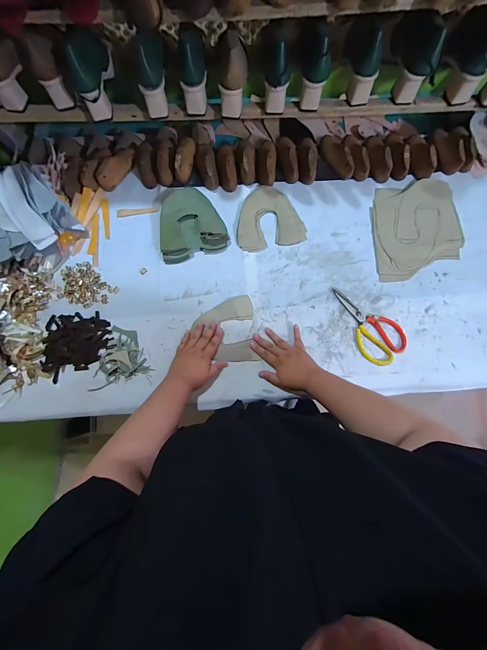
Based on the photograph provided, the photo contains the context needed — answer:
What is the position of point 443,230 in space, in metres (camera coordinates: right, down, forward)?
(0.509, -0.240, 0.691)

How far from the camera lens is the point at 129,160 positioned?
74.3cm

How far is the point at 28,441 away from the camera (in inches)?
44.26

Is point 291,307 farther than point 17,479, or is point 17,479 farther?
point 17,479

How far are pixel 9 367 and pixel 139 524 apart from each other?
0.592m

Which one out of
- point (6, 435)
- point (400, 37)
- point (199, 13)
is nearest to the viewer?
point (199, 13)

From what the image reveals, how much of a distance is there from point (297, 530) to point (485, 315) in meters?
0.720

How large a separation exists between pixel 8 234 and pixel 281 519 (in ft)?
2.709

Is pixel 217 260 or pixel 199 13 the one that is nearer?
pixel 199 13

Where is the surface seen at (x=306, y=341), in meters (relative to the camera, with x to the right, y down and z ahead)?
(0.152, 0.040, 0.654)

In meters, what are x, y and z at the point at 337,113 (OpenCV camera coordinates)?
(0.232, -0.522, 0.670)

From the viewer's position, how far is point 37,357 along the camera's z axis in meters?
0.647

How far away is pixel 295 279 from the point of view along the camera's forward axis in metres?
0.682

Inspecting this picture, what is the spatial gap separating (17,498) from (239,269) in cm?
132.6

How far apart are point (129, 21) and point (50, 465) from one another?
1.570m

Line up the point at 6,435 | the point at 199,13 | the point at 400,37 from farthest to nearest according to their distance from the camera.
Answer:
the point at 6,435
the point at 400,37
the point at 199,13

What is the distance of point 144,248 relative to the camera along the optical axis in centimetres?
71.1

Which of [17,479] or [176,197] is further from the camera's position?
[17,479]

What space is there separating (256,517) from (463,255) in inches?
30.89

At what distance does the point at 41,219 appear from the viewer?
2.099 feet

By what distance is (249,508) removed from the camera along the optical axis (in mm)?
231

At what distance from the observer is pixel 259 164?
73.4cm

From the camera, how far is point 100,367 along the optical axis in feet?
2.114
